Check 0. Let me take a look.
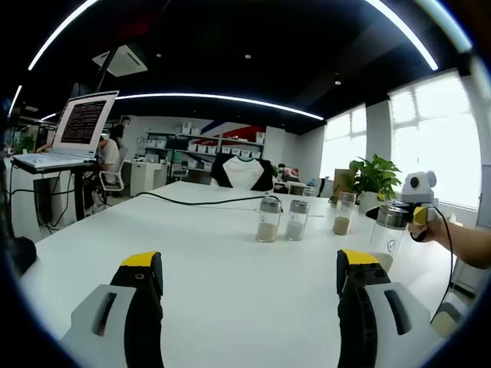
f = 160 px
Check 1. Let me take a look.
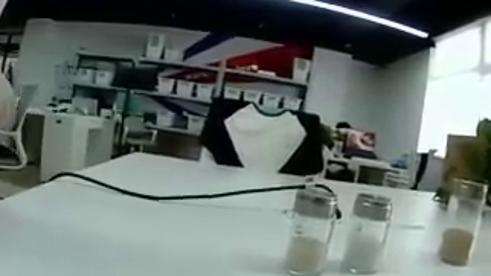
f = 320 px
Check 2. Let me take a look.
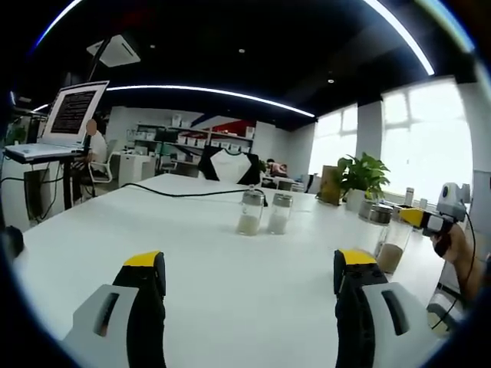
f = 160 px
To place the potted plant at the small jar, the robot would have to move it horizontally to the left in the image.
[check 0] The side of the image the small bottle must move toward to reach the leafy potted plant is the right.
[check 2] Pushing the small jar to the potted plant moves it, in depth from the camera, farther
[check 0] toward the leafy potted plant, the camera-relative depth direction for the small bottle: farther
